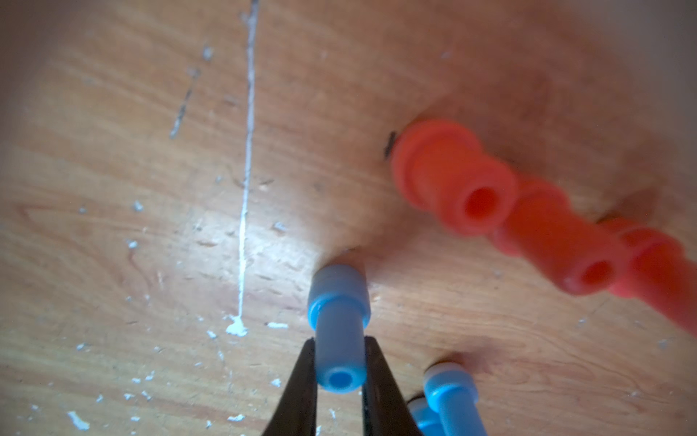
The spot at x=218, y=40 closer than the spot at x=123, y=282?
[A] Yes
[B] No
A
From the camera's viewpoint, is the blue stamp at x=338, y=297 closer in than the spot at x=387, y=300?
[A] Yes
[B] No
A
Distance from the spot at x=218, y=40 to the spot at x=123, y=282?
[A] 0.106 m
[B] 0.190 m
A
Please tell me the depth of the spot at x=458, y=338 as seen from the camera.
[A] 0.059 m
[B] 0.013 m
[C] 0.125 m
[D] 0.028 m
C
